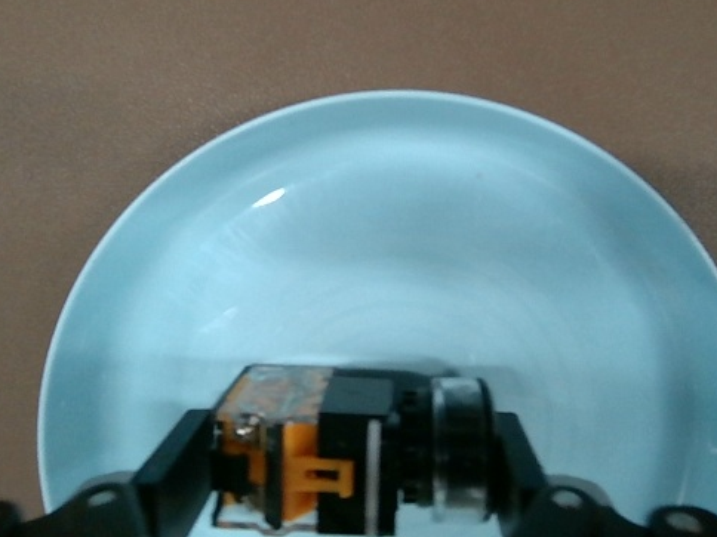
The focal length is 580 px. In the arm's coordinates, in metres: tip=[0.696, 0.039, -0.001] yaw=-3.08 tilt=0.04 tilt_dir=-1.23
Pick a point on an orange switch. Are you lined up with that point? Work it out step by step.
Orange switch: at (344, 453)
Spot straight below the gripper: (351, 452)
Error right in the image ≈ 0.001 m
Error up in the image ≈ 0.016 m
Image right, in the arm's axes = (cos(yaw), sin(yaw)) = (cos(-3.08), sin(-3.08)) = (-0.998, -0.062)
Image up, in the arm's axes = (-sin(yaw), cos(yaw)) = (0.062, -0.998)
Move = error right × image right + error up × image up = 0.001 × (-0.998, -0.062) + 0.016 × (0.062, -0.998) = (0.000, -0.016) m
Target = tip + move = (0.696, 0.039) + (0.000, -0.016) = (0.696, 0.023) m
Distance to move = √(0.000² + (-0.016)²) = 0.016 m
Lined up (within 0.02 m)? 0.016 < 0.02, so yes
